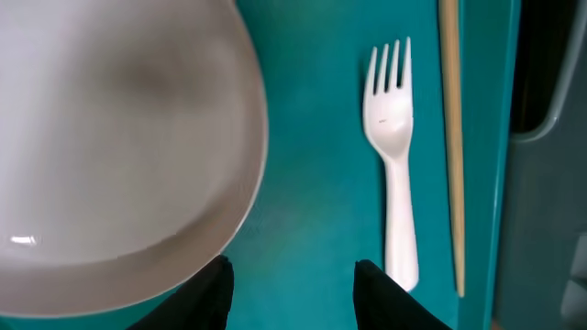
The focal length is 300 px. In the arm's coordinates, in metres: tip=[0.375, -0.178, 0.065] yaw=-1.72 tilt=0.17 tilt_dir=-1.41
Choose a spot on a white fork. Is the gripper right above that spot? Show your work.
White fork: at (396, 173)
Where the gripper would land: (272, 181)
Offset right in the image ≈ 0.064 m
Offset up in the image ≈ 0.004 m
Image right, in the arm's axes = (cos(yaw), sin(yaw)) = (cos(-1.72), sin(-1.72)) = (-0.149, -0.989)
Image up, in the arm's axes = (-sin(yaw), cos(yaw)) = (0.989, -0.149)
Move = offset right × image right + offset up × image up = 0.064 × (-0.149, -0.989) + 0.004 × (0.989, -0.149) = (-0.006, -0.064) m
New position = tip + move = (0.375, -0.178) + (-0.006, -0.064) = (0.369, -0.242) m
Length of the move = √((-0.006)² + (-0.064)²) = 0.064 m
Lined up (within 0.02 m)? 0.064 ≥ 0.02, so no
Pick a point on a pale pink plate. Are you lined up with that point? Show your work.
Pale pink plate: at (119, 137)
Where the gripper would land: (272, 181)
Offset right in the image ≈ -0.068 m
Offset up in the image ≈ 0.027 m
Image right, in the arm's axes = (cos(yaw), sin(yaw)) = (cos(-1.72), sin(-1.72)) = (-0.149, -0.989)
Image up, in the arm's axes = (-sin(yaw), cos(yaw)) = (0.989, -0.149)
Move = offset right × image right + offset up × image up = -0.068 × (-0.149, -0.989) + 0.027 × (0.989, -0.149) = (0.037, 0.063) m
New position = tip + move = (0.375, -0.178) + (0.037, 0.063) = (0.412, -0.115) m
Length of the move = √(0.037² + 0.063²) = 0.073 m
Lined up (within 0.02 m)? 0.073 ≥ 0.02, so no
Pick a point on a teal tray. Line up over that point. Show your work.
Teal tray: at (312, 202)
Where the gripper would land: (272, 181)
Offset right in the image ≈ 0.021 m
Offset up in the image ≈ -0.015 m
Image right, in the arm's axes = (cos(yaw), sin(yaw)) = (cos(-1.72), sin(-1.72)) = (-0.149, -0.989)
Image up, in the arm's axes = (-sin(yaw), cos(yaw)) = (0.989, -0.149)
Move = offset right × image right + offset up × image up = 0.021 × (-0.149, -0.989) + (-0.015) × (0.989, -0.149) = (-0.018, -0.019) m
New position = tip + move = (0.375, -0.178) + (-0.018, -0.019) = (0.357, -0.197) m
Length of the move = √((-0.018)² + (-0.019)²) = 0.026 m
Lined up already (within 0.02 m)? 0.026 ≥ 0.02, so no
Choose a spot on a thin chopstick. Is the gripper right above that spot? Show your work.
Thin chopstick: at (451, 137)
Where the gripper would land: (272, 181)
Offset right in the image ≈ 0.096 m
Offset up in the image ≈ 0.021 m
Image right, in the arm's axes = (cos(yaw), sin(yaw)) = (cos(-1.72), sin(-1.72)) = (-0.149, -0.989)
Image up, in the arm's axes = (-sin(yaw), cos(yaw)) = (0.989, -0.149)
Move = offset right × image right + offset up × image up = 0.096 × (-0.149, -0.989) + 0.021 × (0.989, -0.149) = (0.006, -0.098) m
New position = tip + move = (0.375, -0.178) + (0.006, -0.098) = (0.381, -0.276) m
Length of the move = √(0.006² + (-0.098)²) = 0.098 m
Lined up (within 0.02 m)? 0.098 ≥ 0.02, so no
